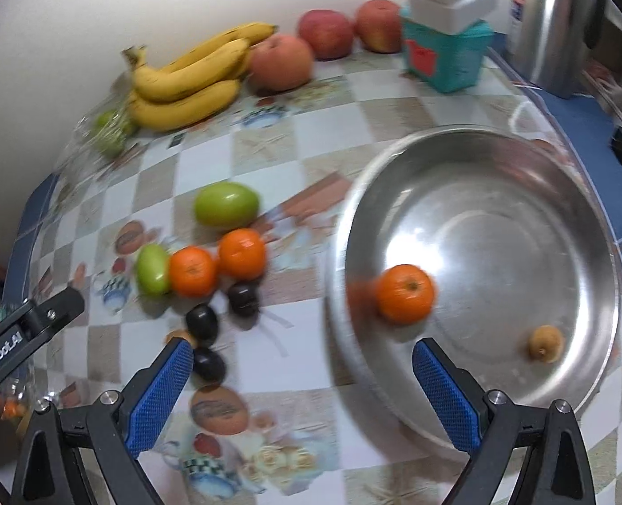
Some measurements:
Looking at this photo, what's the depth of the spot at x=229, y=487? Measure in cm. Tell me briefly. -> Seen from the camera, the spot at x=229, y=487 lies at a depth of 14.2 cm.
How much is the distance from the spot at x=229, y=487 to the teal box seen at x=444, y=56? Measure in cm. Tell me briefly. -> The distance from the spot at x=229, y=487 to the teal box seen at x=444, y=56 is 41.6 cm.
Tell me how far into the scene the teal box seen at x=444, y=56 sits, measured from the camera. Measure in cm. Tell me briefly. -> The teal box seen at x=444, y=56 is at a depth of 18.8 cm.
